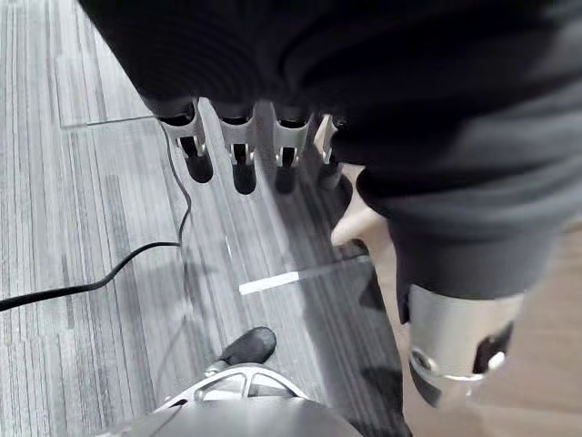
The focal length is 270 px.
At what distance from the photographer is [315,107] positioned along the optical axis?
2.54 inches

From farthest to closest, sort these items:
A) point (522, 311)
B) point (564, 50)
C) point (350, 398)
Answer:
point (350, 398), point (522, 311), point (564, 50)

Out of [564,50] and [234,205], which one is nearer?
[564,50]

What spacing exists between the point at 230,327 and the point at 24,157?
2.084 ft

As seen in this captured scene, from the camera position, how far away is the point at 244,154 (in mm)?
163

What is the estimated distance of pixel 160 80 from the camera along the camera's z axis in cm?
7.8

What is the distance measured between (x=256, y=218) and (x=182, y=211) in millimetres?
177

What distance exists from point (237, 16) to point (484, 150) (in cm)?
5.0

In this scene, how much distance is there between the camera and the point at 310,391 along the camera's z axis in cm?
57.1

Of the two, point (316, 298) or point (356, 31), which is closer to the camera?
point (356, 31)

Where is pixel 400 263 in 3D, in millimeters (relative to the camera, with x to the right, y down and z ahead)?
(28, 10, 74)

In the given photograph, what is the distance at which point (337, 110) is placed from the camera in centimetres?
6.1

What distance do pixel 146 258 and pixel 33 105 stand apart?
1.698 ft

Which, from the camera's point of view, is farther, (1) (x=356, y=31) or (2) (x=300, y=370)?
(2) (x=300, y=370)

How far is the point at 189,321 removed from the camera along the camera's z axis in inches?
22.92

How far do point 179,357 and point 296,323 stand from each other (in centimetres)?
24.4

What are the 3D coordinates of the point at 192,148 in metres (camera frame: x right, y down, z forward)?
(-0.056, -0.042, 0.148)

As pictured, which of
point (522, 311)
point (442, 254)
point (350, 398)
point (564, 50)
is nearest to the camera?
point (564, 50)

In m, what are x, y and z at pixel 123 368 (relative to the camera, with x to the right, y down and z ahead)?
(-0.338, 0.273, 0.539)

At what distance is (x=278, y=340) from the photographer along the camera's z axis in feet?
1.949

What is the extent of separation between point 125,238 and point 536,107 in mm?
718

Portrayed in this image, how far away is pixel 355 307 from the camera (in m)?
0.644

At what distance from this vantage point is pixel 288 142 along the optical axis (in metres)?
0.150
